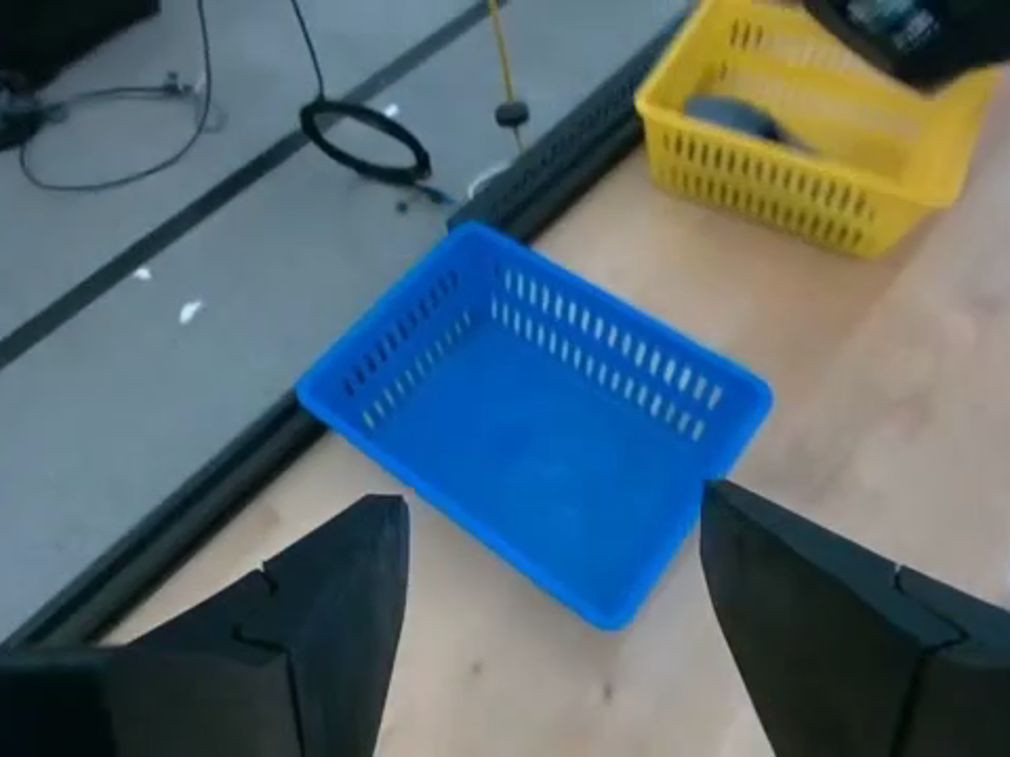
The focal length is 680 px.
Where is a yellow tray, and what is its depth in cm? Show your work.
Pixel: (849, 192)
Edges: (649, 76), (962, 176)
Size in the image = sqrt((962 - 649)**2 + (176 - 76)**2) = 329 px
Actual size ~ 15.2 cm
Depth = focal length * actual size / size in the image = 680 * 15.2 / 329 = 31.4 cm
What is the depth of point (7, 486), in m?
1.260
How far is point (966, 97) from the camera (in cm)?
34.0
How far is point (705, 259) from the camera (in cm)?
35.9
